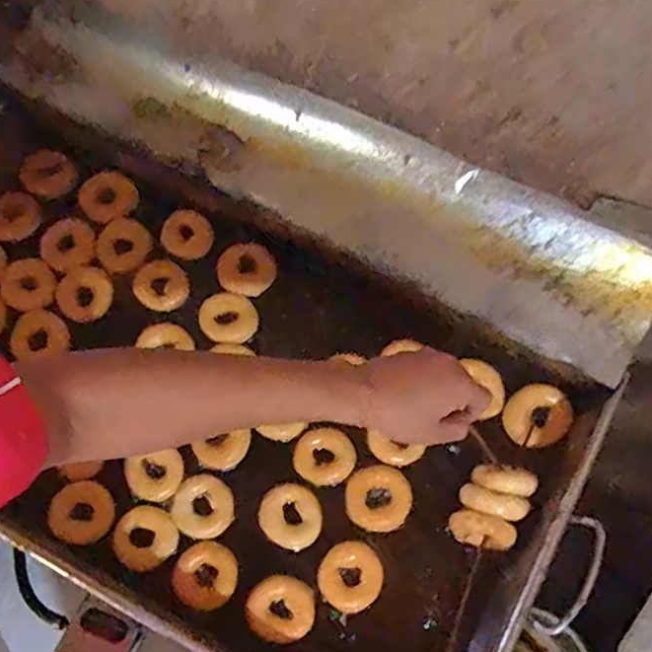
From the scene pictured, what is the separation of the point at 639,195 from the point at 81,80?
649 mm

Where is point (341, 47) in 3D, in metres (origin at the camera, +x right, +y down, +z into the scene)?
(0.014, -0.271, 0.650)

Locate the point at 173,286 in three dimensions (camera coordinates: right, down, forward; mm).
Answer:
(-197, -49, 803)

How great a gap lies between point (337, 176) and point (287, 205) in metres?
0.07

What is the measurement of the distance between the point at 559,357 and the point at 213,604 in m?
0.47

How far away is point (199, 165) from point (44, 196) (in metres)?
0.23

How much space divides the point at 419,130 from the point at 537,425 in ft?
1.20

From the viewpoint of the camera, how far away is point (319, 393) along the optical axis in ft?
1.72

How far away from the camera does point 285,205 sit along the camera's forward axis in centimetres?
79.6

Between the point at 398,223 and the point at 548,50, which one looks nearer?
the point at 548,50

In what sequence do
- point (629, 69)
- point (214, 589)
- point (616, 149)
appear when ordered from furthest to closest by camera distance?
point (214, 589) → point (616, 149) → point (629, 69)

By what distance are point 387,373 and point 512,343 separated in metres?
0.23

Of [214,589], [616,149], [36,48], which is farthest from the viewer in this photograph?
[36,48]

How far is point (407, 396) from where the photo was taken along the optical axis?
555mm

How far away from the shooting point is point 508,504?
69.0 centimetres

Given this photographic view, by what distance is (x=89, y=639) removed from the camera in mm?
777

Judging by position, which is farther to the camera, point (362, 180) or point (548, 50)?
point (362, 180)

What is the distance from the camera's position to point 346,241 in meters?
0.78

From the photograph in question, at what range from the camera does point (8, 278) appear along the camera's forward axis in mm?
790

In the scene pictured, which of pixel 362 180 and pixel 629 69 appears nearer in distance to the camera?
pixel 629 69

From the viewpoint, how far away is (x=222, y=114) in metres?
0.76

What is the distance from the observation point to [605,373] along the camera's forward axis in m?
0.71

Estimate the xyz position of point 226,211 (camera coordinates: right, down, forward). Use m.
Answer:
(-0.128, -0.144, 0.812)
